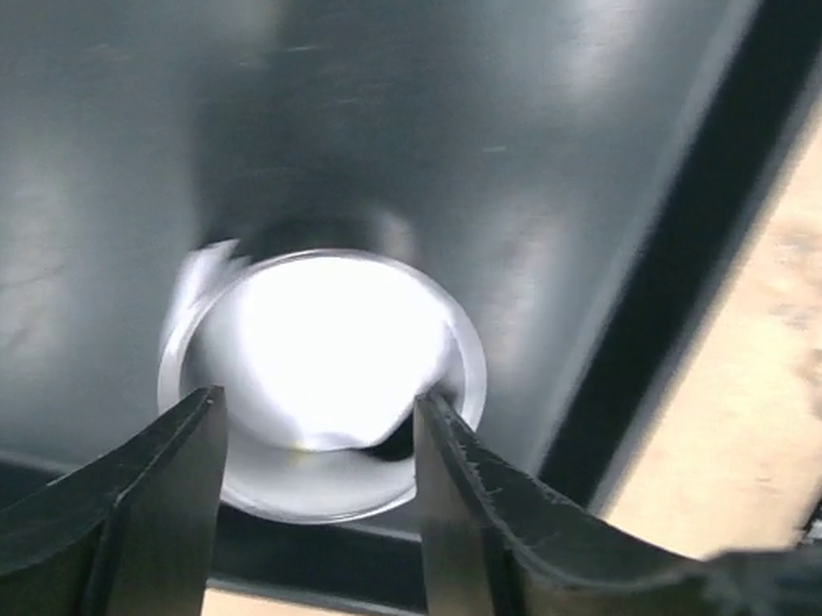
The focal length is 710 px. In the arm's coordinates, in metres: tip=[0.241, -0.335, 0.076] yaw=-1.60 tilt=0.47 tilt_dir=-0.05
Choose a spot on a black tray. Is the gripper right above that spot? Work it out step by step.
Black tray: pixel (506, 69)
Spot straight below the gripper: (325, 293)
Error right in the picture ~ 0.048 m
Error up in the picture ~ 0.063 m
Picture right, in the arm's axes = (cos(yaw), sin(yaw)) = (cos(-1.60), sin(-1.60)) = (-0.029, -1.000)
Picture up, in the arm's axes = (-sin(yaw), cos(yaw)) = (1.000, -0.029)
Move = error right * picture right + error up * picture up = 0.048 * (-0.029, -1.000) + 0.063 * (1.000, -0.029) = (0.062, -0.050) m
Target = tip + move = (0.241, -0.335) + (0.062, -0.050) = (0.303, -0.385) m
Distance to move = sqrt(0.062**2 + (-0.050)**2) = 0.080 m
Lined up (within 0.02 m)? 0.080 >= 0.02, so no
